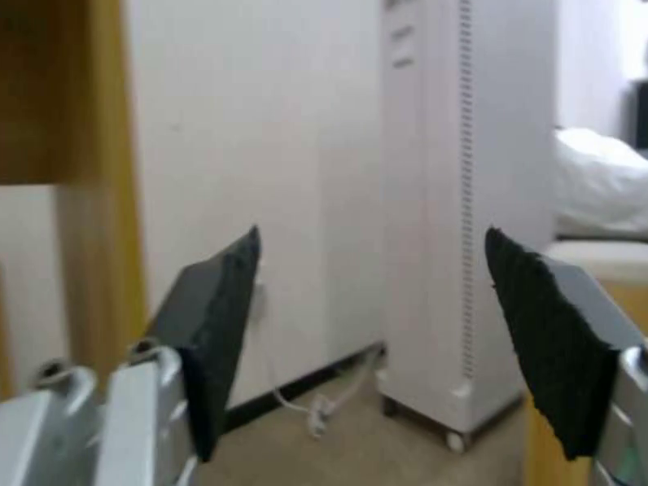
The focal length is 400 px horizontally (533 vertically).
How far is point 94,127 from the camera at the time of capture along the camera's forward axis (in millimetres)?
388

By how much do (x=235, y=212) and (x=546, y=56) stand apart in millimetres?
984

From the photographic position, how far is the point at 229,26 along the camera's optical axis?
1.18 metres

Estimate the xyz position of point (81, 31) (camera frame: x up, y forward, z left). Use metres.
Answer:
(0.150, 0.385, 0.228)

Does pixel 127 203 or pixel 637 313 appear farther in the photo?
pixel 637 313

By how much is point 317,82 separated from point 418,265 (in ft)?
2.08

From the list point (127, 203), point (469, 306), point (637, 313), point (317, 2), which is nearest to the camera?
point (127, 203)

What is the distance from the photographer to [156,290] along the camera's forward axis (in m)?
1.07

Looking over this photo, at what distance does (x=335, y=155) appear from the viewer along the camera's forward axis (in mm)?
1456

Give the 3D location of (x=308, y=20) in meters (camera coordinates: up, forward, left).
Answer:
(0.566, 1.358, 0.048)

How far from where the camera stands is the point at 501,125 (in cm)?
101.5

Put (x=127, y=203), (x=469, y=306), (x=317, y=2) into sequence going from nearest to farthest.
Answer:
(x=127, y=203), (x=469, y=306), (x=317, y=2)

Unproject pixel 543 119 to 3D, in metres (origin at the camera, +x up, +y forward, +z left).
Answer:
(0.276, 1.146, -0.653)

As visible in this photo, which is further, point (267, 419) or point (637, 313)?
point (267, 419)

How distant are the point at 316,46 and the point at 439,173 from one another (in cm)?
63.3

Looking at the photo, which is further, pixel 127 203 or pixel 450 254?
pixel 450 254

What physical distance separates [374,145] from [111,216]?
1.29 metres

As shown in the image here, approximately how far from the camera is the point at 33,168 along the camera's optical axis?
603 mm

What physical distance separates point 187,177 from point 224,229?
153 mm

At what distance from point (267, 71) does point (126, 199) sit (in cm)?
95.9

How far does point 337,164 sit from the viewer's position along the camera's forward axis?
4.793 feet

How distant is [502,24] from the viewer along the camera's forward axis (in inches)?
39.20

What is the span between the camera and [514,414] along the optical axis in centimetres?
115.5
